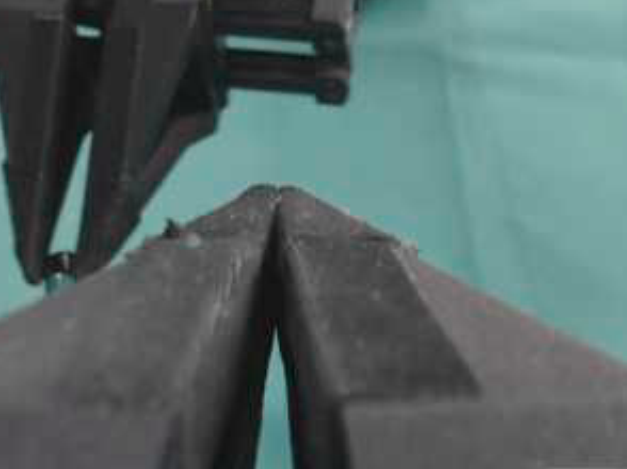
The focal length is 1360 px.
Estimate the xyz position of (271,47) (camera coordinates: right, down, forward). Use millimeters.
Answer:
(-12, -53, 383)

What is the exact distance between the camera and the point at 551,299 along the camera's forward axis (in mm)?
511

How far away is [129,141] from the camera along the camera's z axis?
0.308 metres

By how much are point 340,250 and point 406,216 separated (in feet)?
1.452

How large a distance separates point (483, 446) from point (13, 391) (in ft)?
0.072

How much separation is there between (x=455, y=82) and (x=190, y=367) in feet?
1.810

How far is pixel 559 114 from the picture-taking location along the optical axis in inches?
23.62

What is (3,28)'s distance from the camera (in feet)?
1.028

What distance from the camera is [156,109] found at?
1.024ft

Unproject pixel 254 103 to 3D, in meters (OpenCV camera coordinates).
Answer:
(-0.025, -0.056, 0.578)

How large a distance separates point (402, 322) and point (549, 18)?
0.599 meters

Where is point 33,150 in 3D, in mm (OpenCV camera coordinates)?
(-66, -20, 315)

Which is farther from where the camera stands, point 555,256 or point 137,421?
point 555,256

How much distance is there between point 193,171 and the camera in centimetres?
54.4

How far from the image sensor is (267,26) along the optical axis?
34.3 centimetres

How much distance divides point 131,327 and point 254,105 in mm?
506

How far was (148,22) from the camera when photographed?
30.9 centimetres

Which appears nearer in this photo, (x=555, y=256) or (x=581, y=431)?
(x=581, y=431)

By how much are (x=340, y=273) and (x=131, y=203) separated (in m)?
0.232

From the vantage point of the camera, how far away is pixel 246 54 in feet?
1.134
